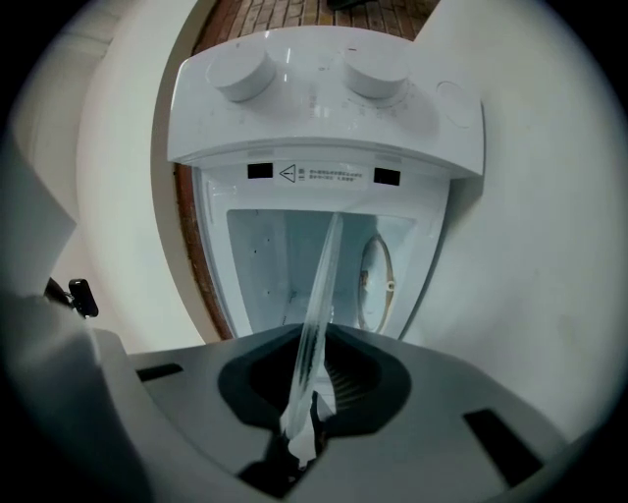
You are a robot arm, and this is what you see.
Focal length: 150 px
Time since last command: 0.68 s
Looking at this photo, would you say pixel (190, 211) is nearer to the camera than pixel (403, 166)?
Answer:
no
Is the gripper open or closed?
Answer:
The gripper looks closed.
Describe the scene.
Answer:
A wide-angle view looks down on a white appliance with two round knobs, a warning label and an open, pale blue compartment. A grey and black gripper with translucent fingers reaches in from the bottom. Pale surfaces lie on either side, and brown brick-like flooring shows at the top.
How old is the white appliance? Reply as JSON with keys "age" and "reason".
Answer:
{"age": null, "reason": "The photo can't show how old the appliance is."}
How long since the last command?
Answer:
It has been 0.68 s since the last command.
